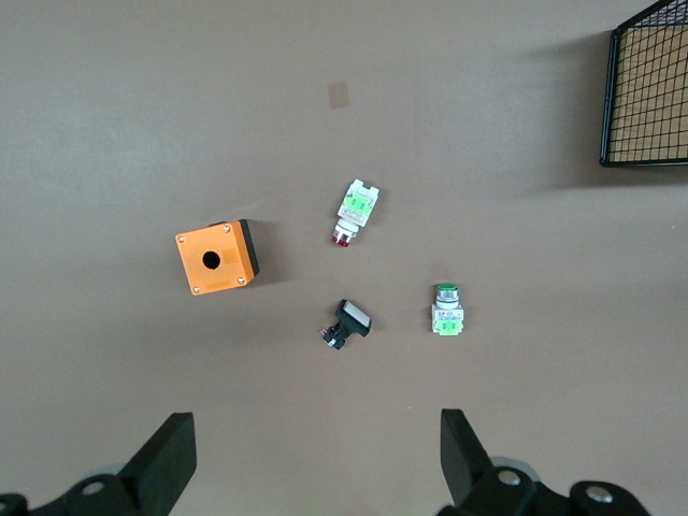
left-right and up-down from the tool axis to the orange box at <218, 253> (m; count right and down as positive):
(-0.14, -0.04)
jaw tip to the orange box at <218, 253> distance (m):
0.37
